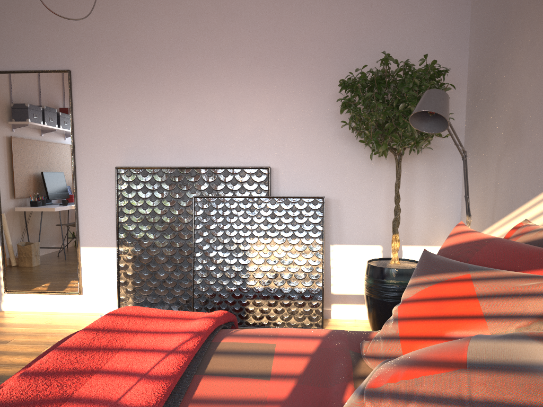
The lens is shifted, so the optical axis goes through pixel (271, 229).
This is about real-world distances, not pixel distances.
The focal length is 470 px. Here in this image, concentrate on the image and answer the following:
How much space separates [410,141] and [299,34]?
4.23ft

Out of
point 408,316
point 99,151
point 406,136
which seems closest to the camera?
point 408,316

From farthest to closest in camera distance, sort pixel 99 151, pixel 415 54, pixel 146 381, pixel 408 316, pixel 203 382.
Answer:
pixel 99 151
pixel 415 54
pixel 408 316
pixel 203 382
pixel 146 381

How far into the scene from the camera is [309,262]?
3.60 m

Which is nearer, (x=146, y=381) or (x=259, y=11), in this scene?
(x=146, y=381)

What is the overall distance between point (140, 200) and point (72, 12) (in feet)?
5.18

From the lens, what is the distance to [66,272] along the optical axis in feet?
13.1

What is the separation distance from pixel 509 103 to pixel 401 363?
2.30m

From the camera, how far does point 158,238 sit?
3.79m

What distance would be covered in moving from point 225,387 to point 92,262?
113 inches

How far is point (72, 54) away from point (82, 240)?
4.96 ft

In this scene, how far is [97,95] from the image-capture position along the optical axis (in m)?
3.80

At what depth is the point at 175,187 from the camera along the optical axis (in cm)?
375

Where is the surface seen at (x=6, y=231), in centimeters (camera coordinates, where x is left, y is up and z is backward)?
(225, -2, -399)

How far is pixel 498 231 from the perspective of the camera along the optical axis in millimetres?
2950

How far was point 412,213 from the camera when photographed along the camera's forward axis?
372 centimetres

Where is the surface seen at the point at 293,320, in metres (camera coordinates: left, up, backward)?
(-0.17, -0.70, -3.61)

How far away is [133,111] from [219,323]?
2445 millimetres

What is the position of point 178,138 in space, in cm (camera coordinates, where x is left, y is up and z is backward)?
(75, 73, -379)

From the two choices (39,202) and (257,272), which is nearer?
(257,272)

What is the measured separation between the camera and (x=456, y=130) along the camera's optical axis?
3614 millimetres

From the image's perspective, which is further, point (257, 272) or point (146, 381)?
point (257, 272)

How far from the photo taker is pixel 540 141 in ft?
7.98
